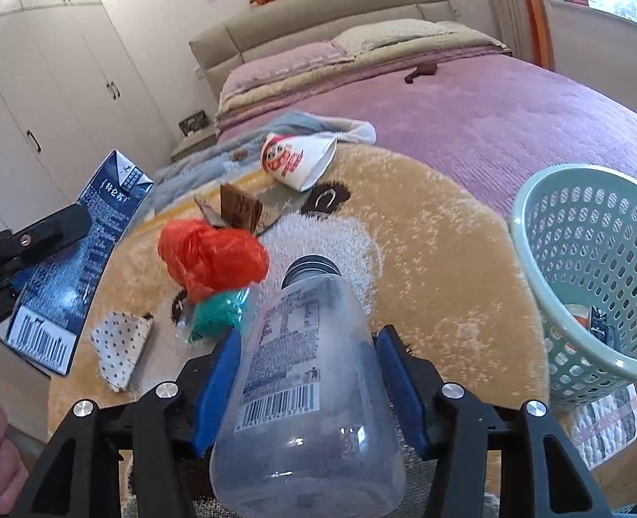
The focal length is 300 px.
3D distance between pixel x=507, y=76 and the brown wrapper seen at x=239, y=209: 1.323m
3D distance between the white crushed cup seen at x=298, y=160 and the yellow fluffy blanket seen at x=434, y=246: 0.181m
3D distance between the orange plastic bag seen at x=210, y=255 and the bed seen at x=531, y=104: 1.052m
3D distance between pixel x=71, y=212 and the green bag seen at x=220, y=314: 0.140m
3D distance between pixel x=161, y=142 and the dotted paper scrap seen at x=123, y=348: 2.176m
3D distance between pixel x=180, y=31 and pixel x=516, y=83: 2.176m
